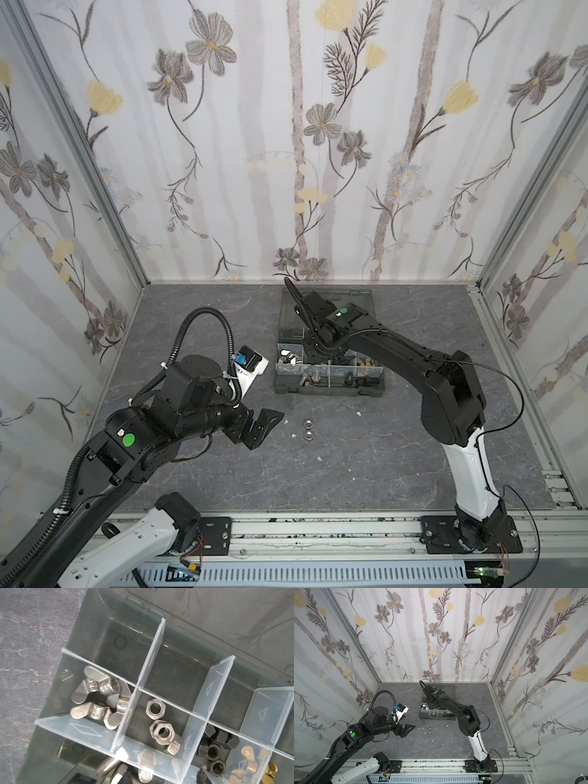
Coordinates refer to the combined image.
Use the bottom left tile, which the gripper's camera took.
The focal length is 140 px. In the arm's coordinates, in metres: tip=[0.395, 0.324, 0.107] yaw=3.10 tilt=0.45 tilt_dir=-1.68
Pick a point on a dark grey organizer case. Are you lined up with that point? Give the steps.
Dark grey organizer case: pixel (34, 774)
Spot straight below the gripper: (159, 742)
Gap right in the picture ≈ -0.132 m
Gap up in the picture ≈ -0.021 m
Picture right, in the arm's axes = (cos(yaw), sin(yaw)) = (cos(3.10), sin(3.10)) = (-0.999, 0.042)
Picture up, in the arm's axes = (-sin(yaw), cos(yaw)) = (-0.042, -0.999)
Move = gap right * picture right + gap up * picture up = -0.132 * (-0.999, 0.042) + (-0.021) * (-0.042, -0.999) = (0.133, 0.015) m
Goal = tip + move = (0.395, 0.324) + (0.133, 0.015) = (0.528, 0.339) m
Length of the move = sqrt(0.133^2 + 0.015^2) = 0.134 m
Lined up (within 0.02 m)? 0.134 >= 0.02, so no
